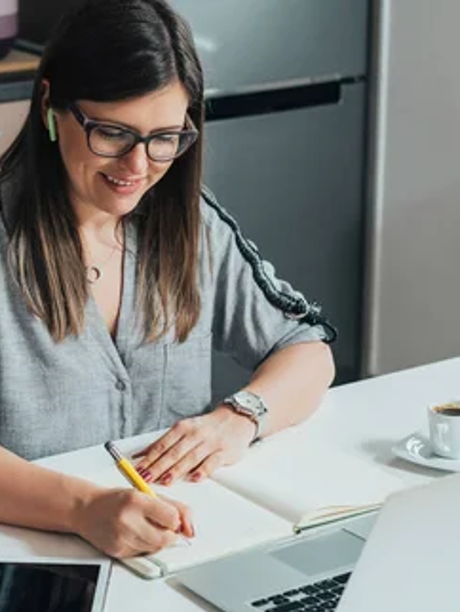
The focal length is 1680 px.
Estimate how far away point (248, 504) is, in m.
1.987
